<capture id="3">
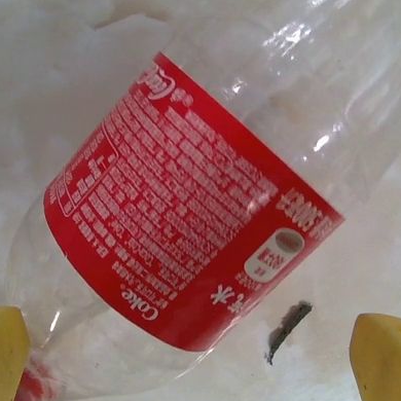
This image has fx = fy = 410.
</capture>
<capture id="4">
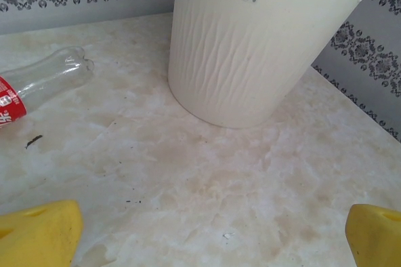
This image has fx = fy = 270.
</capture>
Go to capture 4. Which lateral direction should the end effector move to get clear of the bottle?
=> right
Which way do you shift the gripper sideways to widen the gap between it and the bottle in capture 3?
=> left
